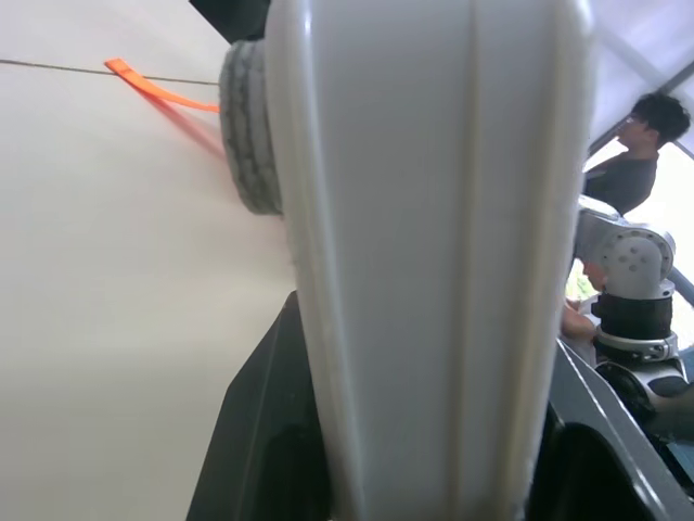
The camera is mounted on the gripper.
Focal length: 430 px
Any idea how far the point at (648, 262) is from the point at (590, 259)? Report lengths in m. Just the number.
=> 0.046
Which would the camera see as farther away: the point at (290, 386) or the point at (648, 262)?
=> point at (648, 262)
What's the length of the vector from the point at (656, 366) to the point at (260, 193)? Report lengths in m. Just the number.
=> 0.430
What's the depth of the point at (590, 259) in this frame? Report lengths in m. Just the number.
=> 0.396
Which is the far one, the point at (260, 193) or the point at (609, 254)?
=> point at (609, 254)
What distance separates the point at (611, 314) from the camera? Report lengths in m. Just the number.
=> 0.389
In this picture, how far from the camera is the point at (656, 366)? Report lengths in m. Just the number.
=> 0.369
